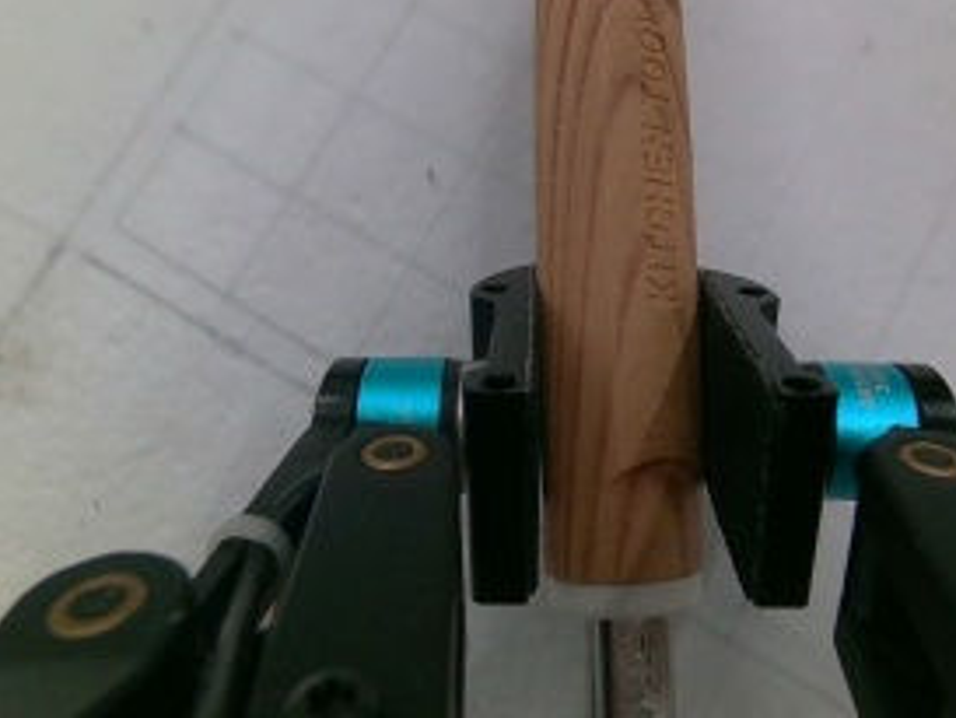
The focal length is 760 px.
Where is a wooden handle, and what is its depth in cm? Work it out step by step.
Pixel: (614, 208)
Opposite edges: (536, 233), (694, 231)
Apparent size = sqrt((694 - 536)**2 + (233 - 231)**2) = 158 px
Real size ~ 1.8 cm
Depth = focal length * real size / apparent size = 760 * 1.8 / 158 = 8.7 cm
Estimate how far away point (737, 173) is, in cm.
12.3
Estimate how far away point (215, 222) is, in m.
0.125
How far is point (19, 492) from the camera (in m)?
0.119
